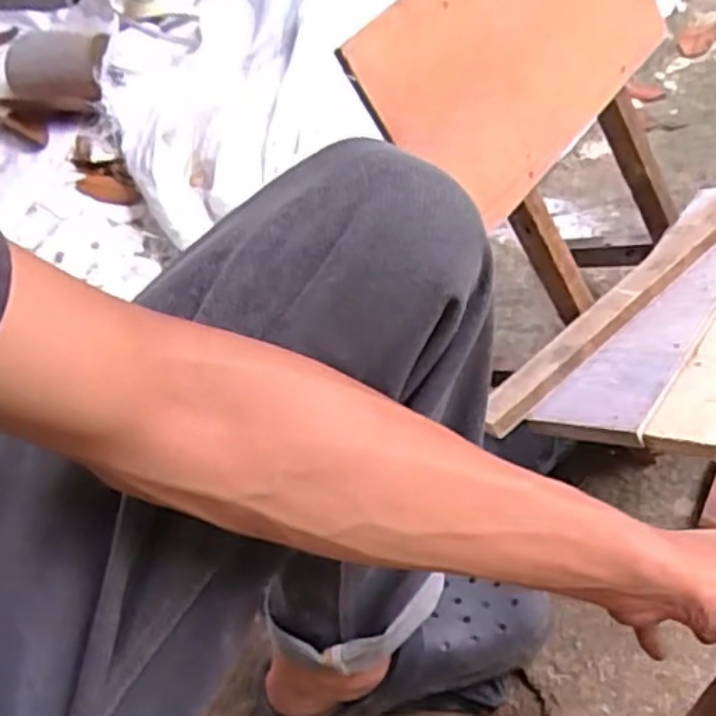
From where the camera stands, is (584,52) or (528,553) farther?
(584,52)

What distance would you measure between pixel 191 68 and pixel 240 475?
1.17 m

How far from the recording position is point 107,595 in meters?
0.38

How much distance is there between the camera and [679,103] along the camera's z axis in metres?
1.17

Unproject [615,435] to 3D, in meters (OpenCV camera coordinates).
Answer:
(0.203, 0.062, 0.591)

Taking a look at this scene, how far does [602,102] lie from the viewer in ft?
2.28

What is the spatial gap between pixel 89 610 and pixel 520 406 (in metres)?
0.39

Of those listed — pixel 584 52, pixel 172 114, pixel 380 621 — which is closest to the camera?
pixel 380 621

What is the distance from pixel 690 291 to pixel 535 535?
15.85 inches

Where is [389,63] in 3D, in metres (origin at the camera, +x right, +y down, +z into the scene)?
(0.027, -0.204, 0.570)

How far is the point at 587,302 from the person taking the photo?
27.92 inches

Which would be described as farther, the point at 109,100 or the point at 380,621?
the point at 109,100

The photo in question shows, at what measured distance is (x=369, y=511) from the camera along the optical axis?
0.34 m

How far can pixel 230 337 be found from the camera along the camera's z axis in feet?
1.14

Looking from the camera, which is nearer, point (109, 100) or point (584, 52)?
point (584, 52)

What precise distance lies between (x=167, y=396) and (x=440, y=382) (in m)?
0.15

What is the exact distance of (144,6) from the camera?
146.4 centimetres

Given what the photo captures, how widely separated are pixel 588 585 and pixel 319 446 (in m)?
0.16

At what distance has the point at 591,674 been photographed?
26.88 inches

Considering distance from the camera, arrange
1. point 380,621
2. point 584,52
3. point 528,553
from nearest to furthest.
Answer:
1. point 528,553
2. point 380,621
3. point 584,52

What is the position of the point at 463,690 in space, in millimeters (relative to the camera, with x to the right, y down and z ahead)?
(98, 302, 690)

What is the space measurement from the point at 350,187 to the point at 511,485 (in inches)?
6.31

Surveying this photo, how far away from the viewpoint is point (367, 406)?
35.0 centimetres
